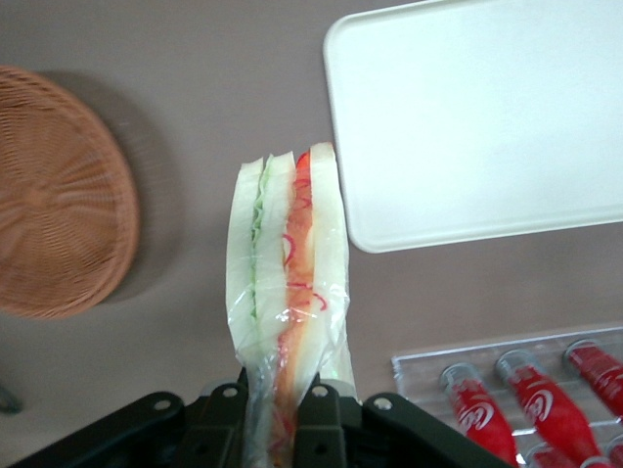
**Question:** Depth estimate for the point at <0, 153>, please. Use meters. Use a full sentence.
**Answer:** By my estimate, the point at <0, 153> is 0.47 m from the camera.

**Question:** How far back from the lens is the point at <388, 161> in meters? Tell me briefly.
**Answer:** The depth at the point at <388, 161> is 0.44 m.

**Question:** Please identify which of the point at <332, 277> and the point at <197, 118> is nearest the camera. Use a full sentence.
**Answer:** Of the point at <332, 277> and the point at <197, 118>, the shallower in depth is the point at <332, 277>.

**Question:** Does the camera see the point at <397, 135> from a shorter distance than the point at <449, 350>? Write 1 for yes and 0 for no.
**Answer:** 1

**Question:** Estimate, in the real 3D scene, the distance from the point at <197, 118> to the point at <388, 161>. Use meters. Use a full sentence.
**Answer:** A string stretched from the point at <197, 118> to the point at <388, 161> would measure 0.23 m.

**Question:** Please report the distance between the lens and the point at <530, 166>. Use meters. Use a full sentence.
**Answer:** The camera sees the point at <530, 166> at a depth of 0.43 m.

